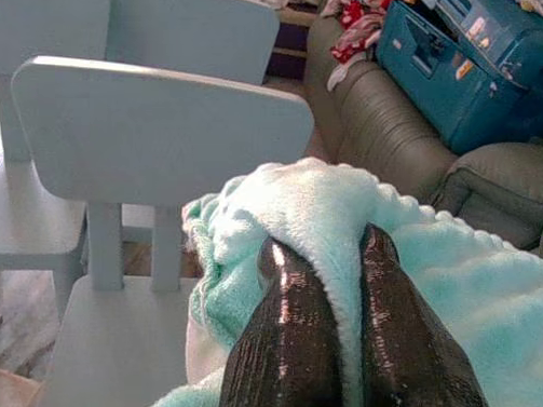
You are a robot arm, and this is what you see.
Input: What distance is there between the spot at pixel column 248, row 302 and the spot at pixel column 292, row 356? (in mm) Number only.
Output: 42
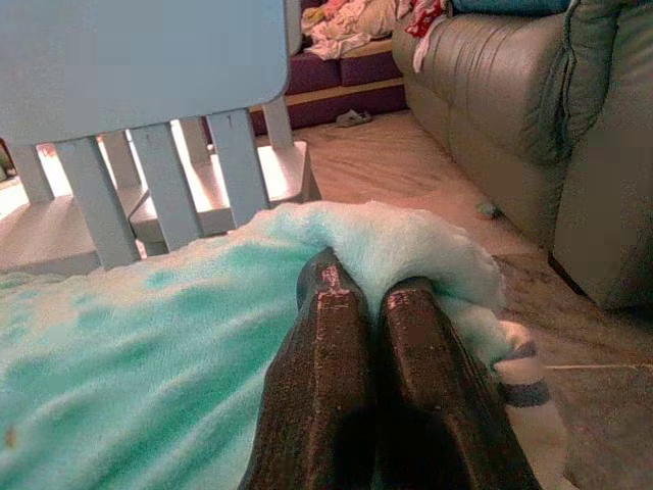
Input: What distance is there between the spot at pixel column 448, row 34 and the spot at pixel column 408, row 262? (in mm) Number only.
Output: 1119
